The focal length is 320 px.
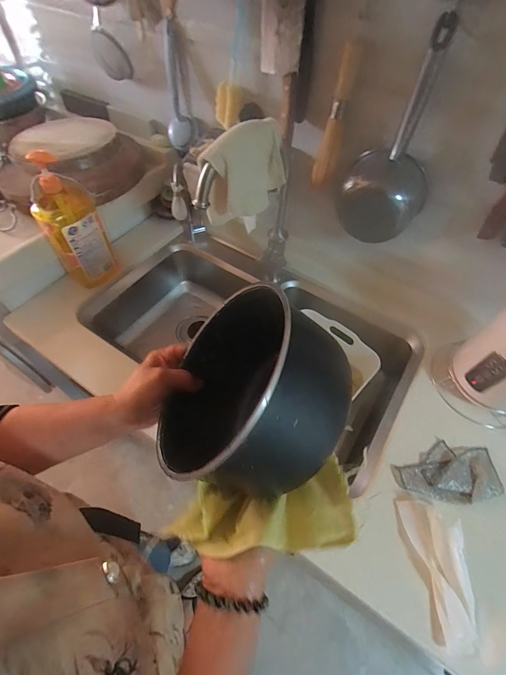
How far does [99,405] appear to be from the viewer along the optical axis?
0.361 m

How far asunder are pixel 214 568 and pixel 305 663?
1161mm

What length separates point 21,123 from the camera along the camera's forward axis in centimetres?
81.0

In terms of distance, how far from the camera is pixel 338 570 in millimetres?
501

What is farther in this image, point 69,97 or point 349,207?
point 69,97

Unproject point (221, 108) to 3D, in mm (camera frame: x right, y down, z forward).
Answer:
(-67, -487, 678)

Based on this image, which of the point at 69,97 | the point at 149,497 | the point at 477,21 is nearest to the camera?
the point at 477,21

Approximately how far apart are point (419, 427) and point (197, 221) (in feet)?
2.457

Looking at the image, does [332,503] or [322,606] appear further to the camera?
[322,606]

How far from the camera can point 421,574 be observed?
1.548 feet

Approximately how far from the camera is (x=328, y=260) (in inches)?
31.19

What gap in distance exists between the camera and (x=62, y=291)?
74.8 cm

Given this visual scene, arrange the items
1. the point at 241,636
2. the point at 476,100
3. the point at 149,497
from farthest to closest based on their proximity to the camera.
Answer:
1. the point at 149,497
2. the point at 476,100
3. the point at 241,636

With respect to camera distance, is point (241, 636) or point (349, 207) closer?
point (241, 636)

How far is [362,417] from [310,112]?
697 mm

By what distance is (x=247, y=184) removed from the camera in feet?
1.859

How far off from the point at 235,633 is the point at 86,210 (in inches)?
28.53

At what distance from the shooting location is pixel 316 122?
2.147ft

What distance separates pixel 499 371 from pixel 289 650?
3.732 feet

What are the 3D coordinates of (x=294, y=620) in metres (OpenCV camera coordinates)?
(0.140, 0.951, 1.073)

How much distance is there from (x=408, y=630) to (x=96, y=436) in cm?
50.8

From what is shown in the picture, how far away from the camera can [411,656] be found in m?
1.012

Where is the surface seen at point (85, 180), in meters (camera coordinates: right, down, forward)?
(-0.383, -0.359, 0.731)
